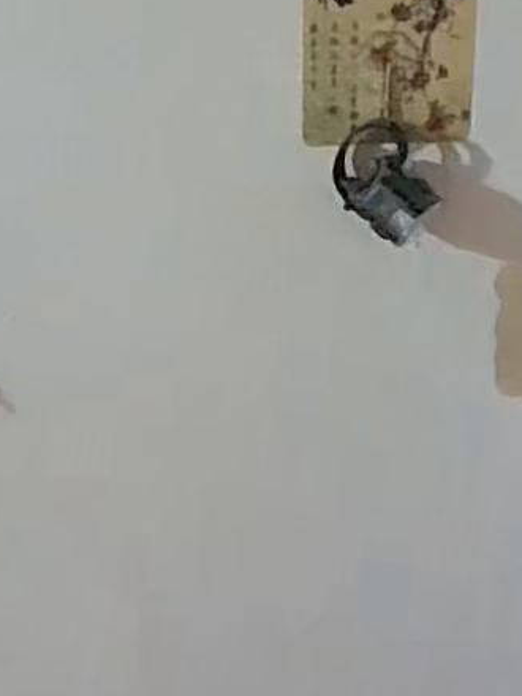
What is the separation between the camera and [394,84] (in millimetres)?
424

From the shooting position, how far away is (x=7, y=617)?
1.764ft

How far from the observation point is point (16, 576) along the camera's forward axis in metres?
0.532

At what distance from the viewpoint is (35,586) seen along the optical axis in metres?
0.538

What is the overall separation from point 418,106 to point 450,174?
0.115 feet

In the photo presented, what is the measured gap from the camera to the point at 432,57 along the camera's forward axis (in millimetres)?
422

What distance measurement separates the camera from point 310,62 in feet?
1.370

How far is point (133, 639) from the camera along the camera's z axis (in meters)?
0.570

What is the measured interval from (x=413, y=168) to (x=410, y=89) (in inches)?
1.41

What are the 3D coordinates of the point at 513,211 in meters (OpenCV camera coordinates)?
(0.114, -0.064, 0.453)

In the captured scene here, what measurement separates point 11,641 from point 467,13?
397mm

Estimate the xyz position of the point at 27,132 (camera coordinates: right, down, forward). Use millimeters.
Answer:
(-117, -109, 472)

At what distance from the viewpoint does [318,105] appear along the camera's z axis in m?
0.427

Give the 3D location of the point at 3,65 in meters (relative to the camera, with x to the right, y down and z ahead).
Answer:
(-0.125, -0.138, 0.454)

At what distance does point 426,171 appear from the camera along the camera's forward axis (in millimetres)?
442

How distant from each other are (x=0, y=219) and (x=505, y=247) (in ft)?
0.795
